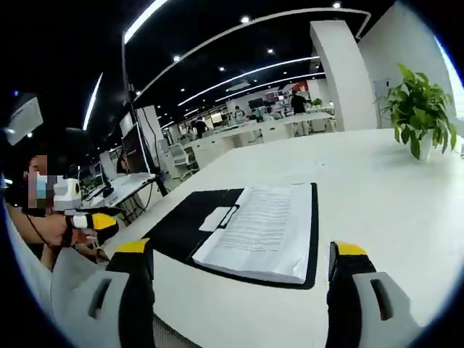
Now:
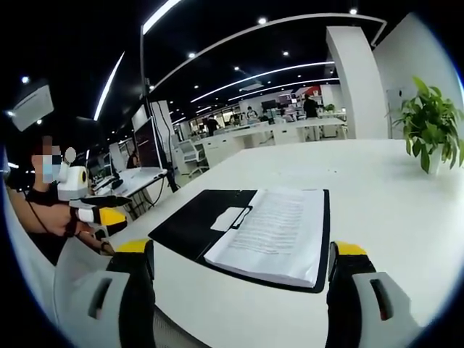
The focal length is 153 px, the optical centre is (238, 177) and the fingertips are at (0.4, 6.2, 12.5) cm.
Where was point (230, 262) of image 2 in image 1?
[218, 262]
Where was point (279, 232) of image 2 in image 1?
[266, 229]
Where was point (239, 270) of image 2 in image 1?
[227, 269]
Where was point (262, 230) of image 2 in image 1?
[249, 228]
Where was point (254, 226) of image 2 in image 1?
[241, 224]
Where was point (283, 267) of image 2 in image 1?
[270, 264]
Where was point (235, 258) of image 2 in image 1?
[223, 257]
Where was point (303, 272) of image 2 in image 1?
[291, 268]
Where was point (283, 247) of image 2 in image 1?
[270, 244]
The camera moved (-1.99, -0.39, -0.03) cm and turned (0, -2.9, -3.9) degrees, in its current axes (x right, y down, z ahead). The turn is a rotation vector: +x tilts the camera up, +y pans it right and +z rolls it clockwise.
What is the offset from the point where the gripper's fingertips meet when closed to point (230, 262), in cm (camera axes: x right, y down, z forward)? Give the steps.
Same point in image 1: (218, 262)
Lens distortion: too large to triangulate
Depth ≈ 25.2 cm
Right of the camera ≈ -1.4 cm
Down from the camera ≈ 15.7 cm
Offset = (right, down, depth) − fingertips = (-1.4, 15.7, 25.2) − (0.4, 6.2, 12.5) = (-1.8, 9.5, 12.7) cm
Between the fingers? no
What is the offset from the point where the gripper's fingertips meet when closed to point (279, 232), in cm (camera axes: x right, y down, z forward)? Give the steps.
Same point in image 1: (266, 229)
Lens distortion: small
Without the rotation = (266, 229) rotated by (0, 2.9, 3.9) degrees = (270, 232)
Disparity in x = 270 − 279 = -9 px, too small to triangulate
Depth ≈ 30.0 cm
Right of the camera ≈ 8.6 cm
Down from the camera ≈ 11.5 cm
Offset = (right, down, depth) − fingertips = (8.6, 11.5, 30.0) − (0.4, 6.2, 12.5) = (8.2, 5.3, 17.5) cm
Between the fingers? no
